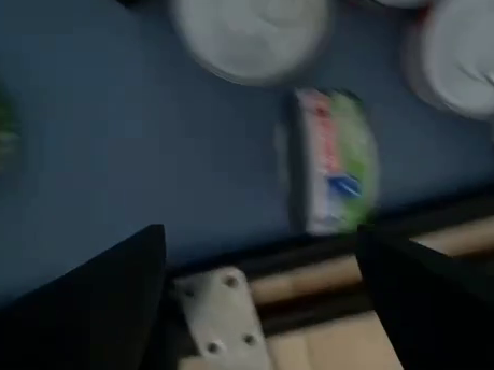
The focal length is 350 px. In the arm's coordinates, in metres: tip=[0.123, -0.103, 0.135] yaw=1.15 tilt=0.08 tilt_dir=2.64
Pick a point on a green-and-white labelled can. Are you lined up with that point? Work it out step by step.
Green-and-white labelled can: at (333, 160)
Spot straight below the gripper: (245, 148)
Error right in the image: about 0.040 m
Error up in the image: about 0.009 m, ignoring height (the point only appears below the landing spot because of the viewpoint)
Image right, in the arm's axes = (cos(yaw), sin(yaw)) = (cos(1.15), sin(1.15)) = (0.408, 0.913)
Image up, in the arm's axes = (-sin(yaw), cos(yaw)) = (-0.913, 0.408)
Move = error right * image right + error up * image up = 0.040 * (0.408, 0.913) + 0.009 * (-0.913, 0.408) = (0.008, 0.040) m
New position = tip + move = (0.123, -0.103) + (0.008, 0.040) = (0.131, -0.063) m
Distance to move = sqrt(0.008^2 + 0.040^2) = 0.041 m
Lined up (within 0.02 m)? 0.041 >= 0.02, so no
